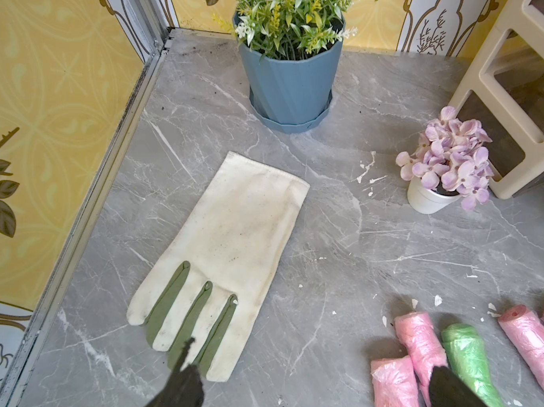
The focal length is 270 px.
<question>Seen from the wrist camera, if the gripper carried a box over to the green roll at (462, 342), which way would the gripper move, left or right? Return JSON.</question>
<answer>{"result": "right"}</answer>
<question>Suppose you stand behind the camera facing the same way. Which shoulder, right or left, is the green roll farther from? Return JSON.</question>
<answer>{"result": "left"}</answer>
